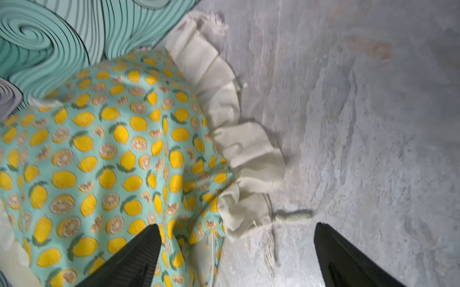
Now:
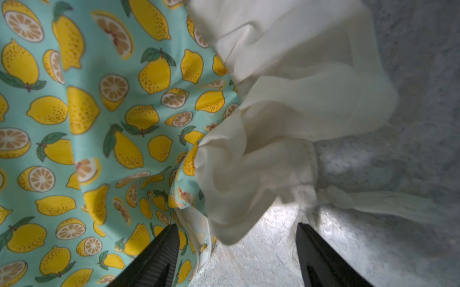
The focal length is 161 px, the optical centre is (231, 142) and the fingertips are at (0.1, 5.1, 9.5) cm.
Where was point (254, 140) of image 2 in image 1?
[242, 194]
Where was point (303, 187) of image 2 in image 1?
[265, 217]
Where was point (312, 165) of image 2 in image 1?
[267, 205]
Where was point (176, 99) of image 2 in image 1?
[205, 177]
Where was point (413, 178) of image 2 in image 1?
[303, 207]
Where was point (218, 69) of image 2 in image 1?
[222, 161]
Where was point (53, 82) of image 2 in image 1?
[139, 169]
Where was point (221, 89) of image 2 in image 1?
[225, 171]
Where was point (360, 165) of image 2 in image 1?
[286, 204]
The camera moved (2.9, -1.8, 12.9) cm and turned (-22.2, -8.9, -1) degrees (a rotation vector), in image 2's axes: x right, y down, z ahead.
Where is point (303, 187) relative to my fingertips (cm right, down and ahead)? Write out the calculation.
In image 1: (265, 217)
Lens distortion: small, but non-square pixels can throw off triangulation
Estimated depth ≈ 10.3 cm
Right of the camera ≈ 4.6 cm
Down from the camera ≈ 2.7 cm
Offset = (right, down, depth) - fingertips = (4.6, 2.7, 10.3) - (0.1, 5.1, 9.5) = (4.5, -2.4, 0.8) cm
Would closing now pinch that exact spot? no
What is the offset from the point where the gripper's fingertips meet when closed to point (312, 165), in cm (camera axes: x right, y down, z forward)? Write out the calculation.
In image 1: (267, 205)
Lens distortion: small, but non-square pixels can throw off triangulation
Estimated depth ≈ 10.0 cm
Right of the camera = (x - centre x) × depth / focal length = (312 - 231) × 10.0 / 161 = 5.0 cm
Down from the camera = (y - centre y) × depth / focal length = (165 - 142) × 10.0 / 161 = 1.4 cm
Offset = (right, down, depth) - fingertips = (5.0, 1.4, 10.0) - (0.1, 5.1, 9.5) = (4.9, -3.7, 0.5) cm
Would closing now pinch that exact spot? no
